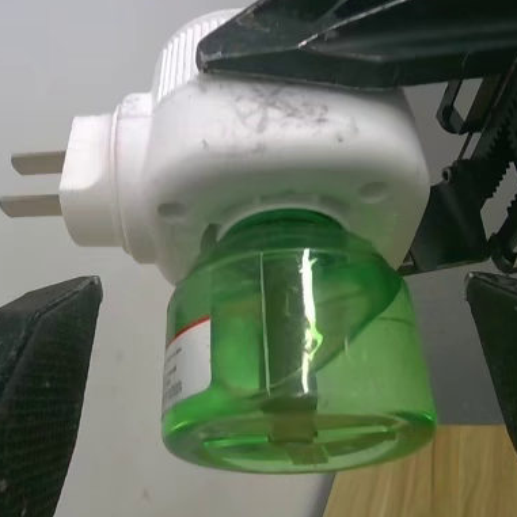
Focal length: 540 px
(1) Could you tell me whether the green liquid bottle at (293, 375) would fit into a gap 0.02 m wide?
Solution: No.
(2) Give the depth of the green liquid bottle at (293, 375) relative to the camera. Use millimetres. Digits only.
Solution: 77
